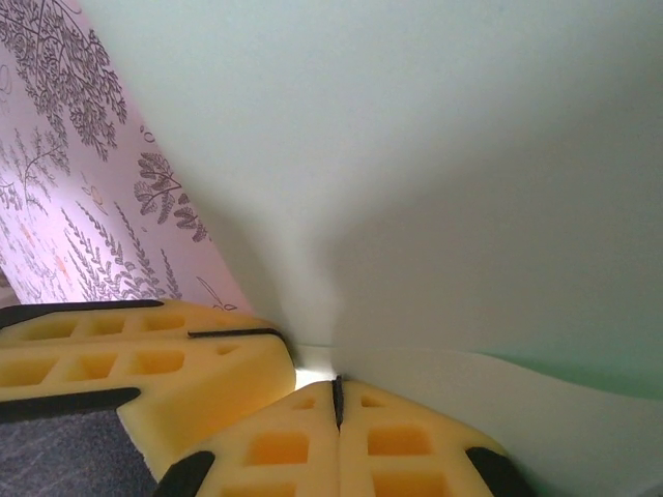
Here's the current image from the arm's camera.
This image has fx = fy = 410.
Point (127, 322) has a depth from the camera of 9.8 centimeters.
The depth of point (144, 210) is 12.7 centimeters.
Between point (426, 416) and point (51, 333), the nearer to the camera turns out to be point (426, 416).
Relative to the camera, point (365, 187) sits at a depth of 6.4 centimeters.
